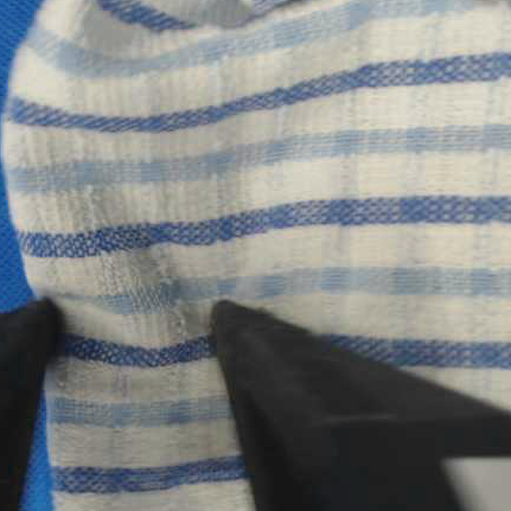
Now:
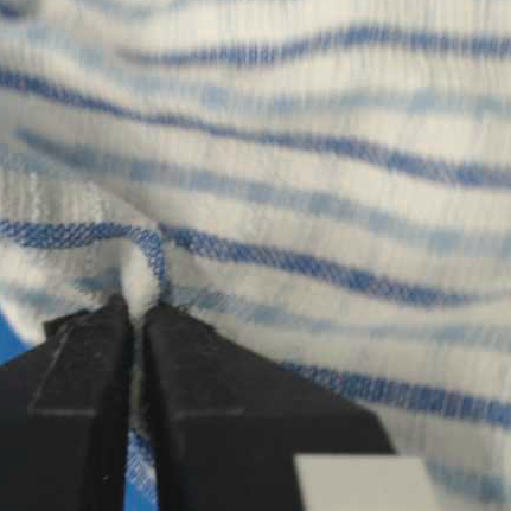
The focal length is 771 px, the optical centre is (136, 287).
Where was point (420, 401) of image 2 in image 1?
out of view
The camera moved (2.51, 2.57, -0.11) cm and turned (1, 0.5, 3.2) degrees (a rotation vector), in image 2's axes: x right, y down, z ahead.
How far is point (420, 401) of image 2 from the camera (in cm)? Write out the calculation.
Match in image 1: out of view, so can't triangulate
Depth by eye ≈ 16.2 cm
